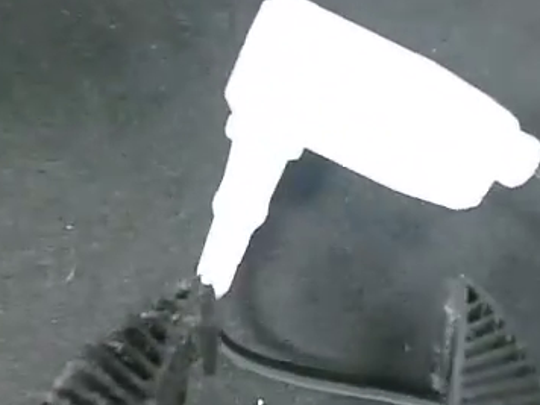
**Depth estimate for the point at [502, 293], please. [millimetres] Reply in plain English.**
The point at [502, 293] has a depth from the camera of 164 mm.

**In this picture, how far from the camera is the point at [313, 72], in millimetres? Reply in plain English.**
The estimated depth of the point at [313, 72] from the camera is 117 mm.

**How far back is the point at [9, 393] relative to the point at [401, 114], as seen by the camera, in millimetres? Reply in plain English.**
Subtracting the depth of the point at [401, 114] from that of the point at [9, 393] gives 56 mm.

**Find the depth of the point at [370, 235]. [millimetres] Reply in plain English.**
The range from the camera to the point at [370, 235] is 159 mm.

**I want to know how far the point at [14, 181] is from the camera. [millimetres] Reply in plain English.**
The point at [14, 181] sits 155 mm from the camera.

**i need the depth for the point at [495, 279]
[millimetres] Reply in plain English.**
The point at [495, 279] sits 163 mm from the camera.

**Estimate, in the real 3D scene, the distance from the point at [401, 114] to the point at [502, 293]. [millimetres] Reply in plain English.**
Measured in 3D, the distance from the point at [401, 114] to the point at [502, 293] is 67 mm.

